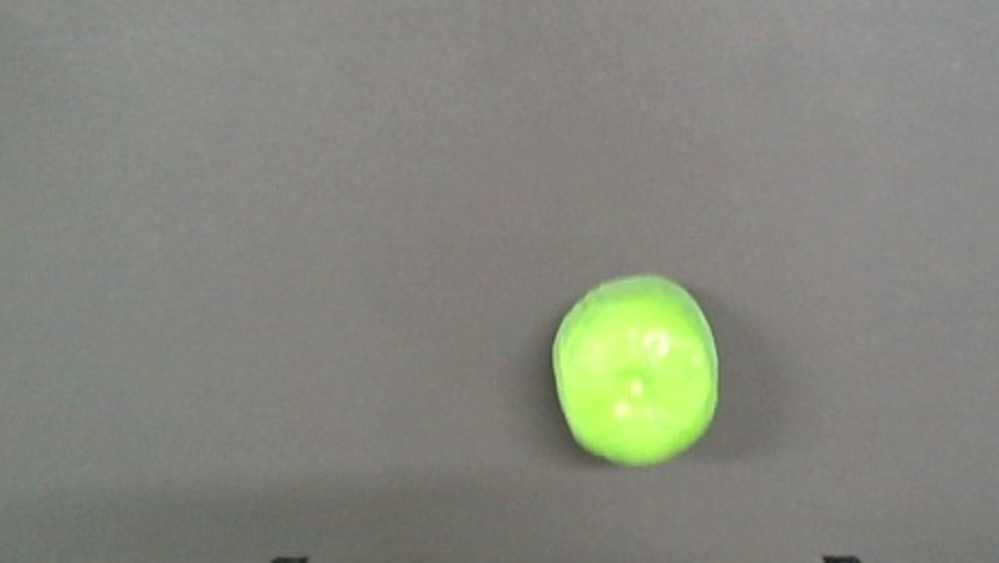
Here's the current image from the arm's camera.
Prompt: Width across the apple, please.
Response: 0.066 metres

